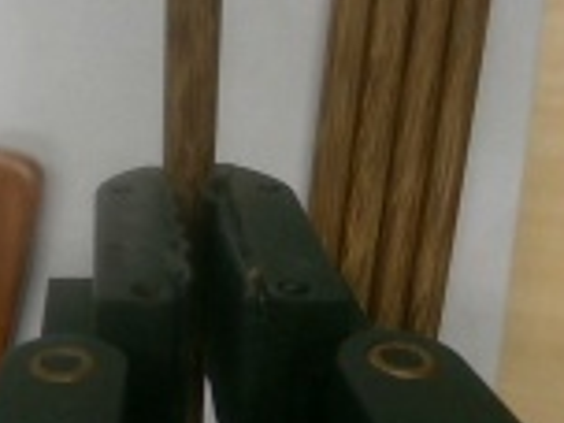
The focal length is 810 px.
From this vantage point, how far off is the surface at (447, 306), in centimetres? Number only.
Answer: 16.1
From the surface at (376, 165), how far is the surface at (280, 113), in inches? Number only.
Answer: 0.8
